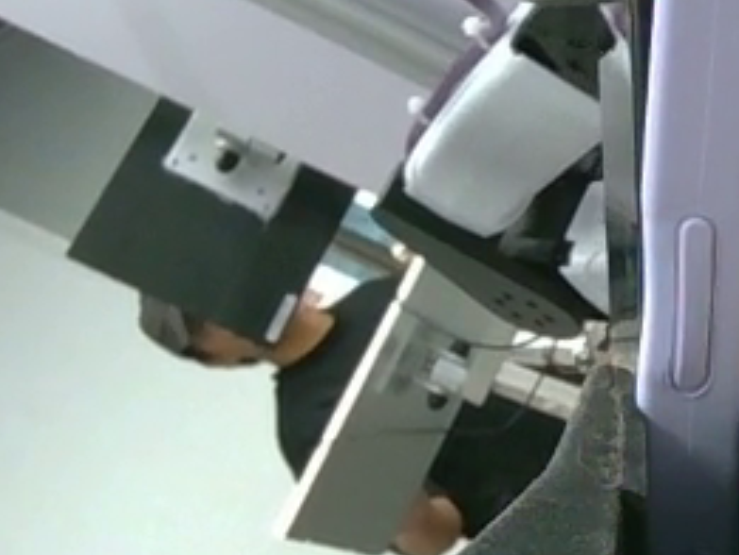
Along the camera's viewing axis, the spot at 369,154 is 1.1 m out.
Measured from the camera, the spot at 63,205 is 3.7 m away.
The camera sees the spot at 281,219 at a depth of 1.4 m.
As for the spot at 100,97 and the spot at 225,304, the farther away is the spot at 100,97.
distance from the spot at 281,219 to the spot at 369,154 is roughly 0.2 m
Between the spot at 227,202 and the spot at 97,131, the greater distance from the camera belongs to the spot at 97,131.
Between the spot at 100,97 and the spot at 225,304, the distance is 2.6 m.
